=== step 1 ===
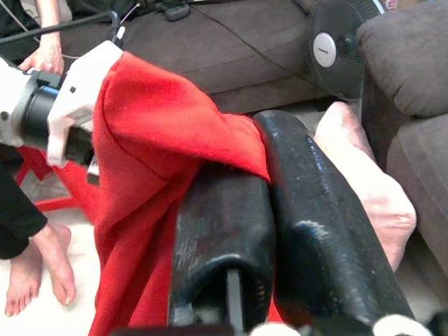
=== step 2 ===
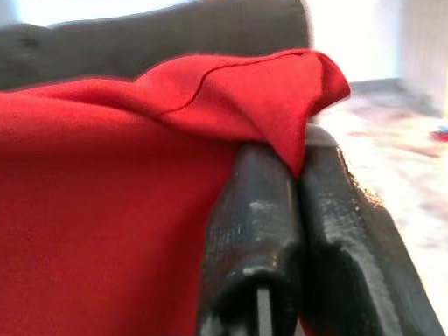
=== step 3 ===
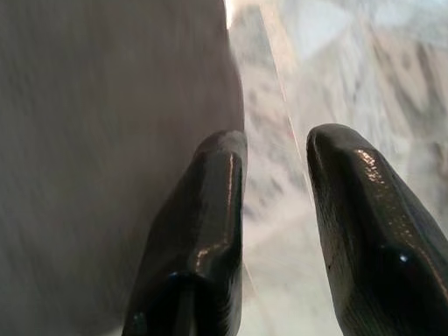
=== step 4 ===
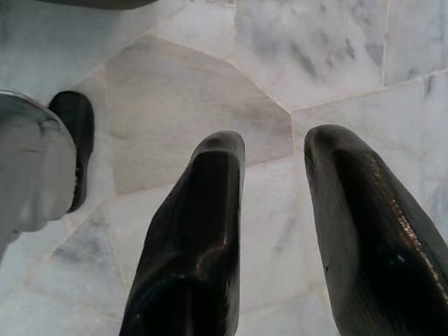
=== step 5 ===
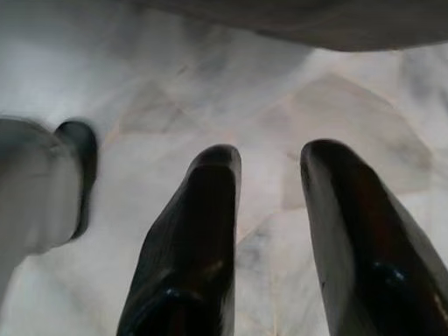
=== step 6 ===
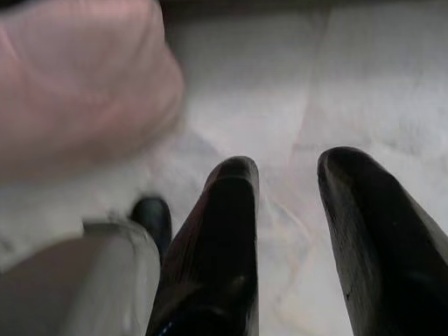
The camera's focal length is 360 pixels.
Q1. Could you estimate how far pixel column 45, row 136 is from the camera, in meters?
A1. 0.419

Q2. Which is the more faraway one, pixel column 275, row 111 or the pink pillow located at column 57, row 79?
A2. pixel column 275, row 111

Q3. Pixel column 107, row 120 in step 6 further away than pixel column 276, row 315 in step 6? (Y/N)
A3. N

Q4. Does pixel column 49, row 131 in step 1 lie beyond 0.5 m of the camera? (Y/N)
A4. N

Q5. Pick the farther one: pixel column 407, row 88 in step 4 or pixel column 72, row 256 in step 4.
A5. pixel column 407, row 88 in step 4

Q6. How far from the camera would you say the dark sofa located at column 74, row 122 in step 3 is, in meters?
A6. 0.139

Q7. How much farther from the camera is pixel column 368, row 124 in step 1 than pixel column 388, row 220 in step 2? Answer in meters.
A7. 0.775

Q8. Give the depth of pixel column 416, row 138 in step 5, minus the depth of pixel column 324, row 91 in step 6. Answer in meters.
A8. 0.126

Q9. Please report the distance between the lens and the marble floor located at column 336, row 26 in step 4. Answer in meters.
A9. 0.676

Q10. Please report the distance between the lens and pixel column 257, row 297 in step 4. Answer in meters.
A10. 0.749

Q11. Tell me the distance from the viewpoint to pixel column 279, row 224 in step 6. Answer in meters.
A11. 0.642

